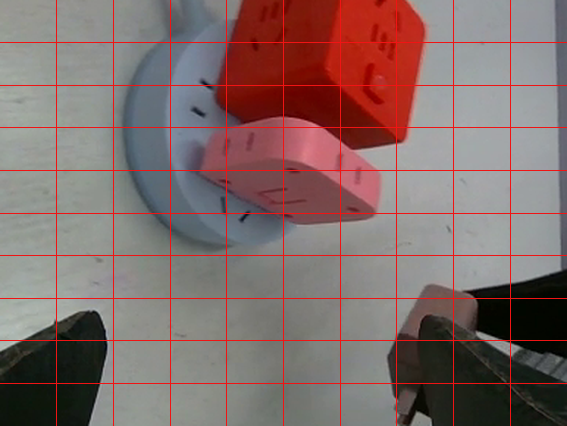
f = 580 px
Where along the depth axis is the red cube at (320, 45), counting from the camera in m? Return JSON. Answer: {"estimate_m": 0.212}
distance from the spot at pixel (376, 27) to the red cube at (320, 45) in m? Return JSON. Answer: {"estimate_m": 0.032}
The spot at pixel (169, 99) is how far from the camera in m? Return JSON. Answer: {"estimate_m": 0.230}
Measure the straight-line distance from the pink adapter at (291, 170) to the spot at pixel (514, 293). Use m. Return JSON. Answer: {"estimate_m": 0.123}
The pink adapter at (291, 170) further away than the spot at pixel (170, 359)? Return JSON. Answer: {"estimate": false}
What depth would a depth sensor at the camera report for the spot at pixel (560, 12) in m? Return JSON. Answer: {"estimate_m": 0.675}
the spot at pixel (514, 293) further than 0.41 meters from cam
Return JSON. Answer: {"estimate": false}
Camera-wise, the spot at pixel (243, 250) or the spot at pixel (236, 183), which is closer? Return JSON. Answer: {"estimate": "spot at pixel (236, 183)"}
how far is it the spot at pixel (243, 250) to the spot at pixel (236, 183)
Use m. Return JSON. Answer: {"estimate_m": 0.071}
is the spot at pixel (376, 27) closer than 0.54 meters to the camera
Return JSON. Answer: {"estimate": true}
